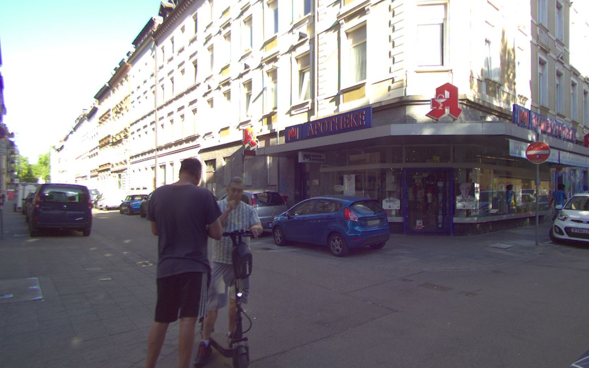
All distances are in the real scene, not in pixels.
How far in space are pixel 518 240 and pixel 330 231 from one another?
5.94 metres

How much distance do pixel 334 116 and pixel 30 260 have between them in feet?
29.7

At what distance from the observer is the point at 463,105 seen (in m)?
11.3

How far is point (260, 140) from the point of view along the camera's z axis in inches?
726

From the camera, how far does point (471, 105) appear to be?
11.5 m

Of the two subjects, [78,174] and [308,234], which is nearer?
[308,234]

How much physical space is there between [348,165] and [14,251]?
12.1 meters

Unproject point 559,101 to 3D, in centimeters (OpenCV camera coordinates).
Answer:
(1393, -419, 1825)

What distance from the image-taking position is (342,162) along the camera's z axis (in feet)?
51.9

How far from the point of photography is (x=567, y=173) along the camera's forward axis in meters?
18.1

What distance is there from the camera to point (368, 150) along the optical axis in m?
13.8

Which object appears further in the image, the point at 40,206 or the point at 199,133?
the point at 199,133

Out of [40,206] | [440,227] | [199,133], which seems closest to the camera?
[40,206]

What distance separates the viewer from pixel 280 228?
10515 mm

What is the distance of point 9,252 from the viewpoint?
28.6ft

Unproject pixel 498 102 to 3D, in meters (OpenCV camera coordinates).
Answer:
(7.27, -2.82, 12.45)

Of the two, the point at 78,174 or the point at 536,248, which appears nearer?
the point at 536,248

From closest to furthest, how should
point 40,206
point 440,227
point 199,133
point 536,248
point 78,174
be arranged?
point 536,248, point 40,206, point 440,227, point 199,133, point 78,174

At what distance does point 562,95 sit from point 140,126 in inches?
1375

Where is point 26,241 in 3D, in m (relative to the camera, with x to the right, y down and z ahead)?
(-8.04, 1.66, 10.66)

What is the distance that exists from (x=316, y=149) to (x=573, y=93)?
634 inches

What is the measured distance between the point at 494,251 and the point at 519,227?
19.8 ft

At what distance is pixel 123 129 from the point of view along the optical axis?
41.6m
